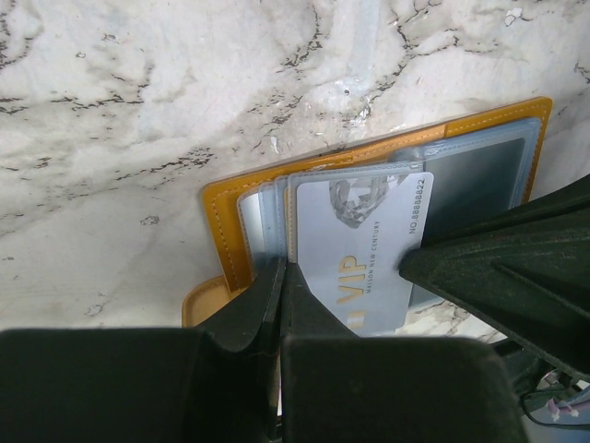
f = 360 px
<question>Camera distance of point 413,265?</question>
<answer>6.0 in.</answer>
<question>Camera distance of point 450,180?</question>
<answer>6.1 in.</answer>
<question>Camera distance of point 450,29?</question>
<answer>5.1 in.</answer>
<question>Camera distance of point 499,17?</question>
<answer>5.3 in.</answer>
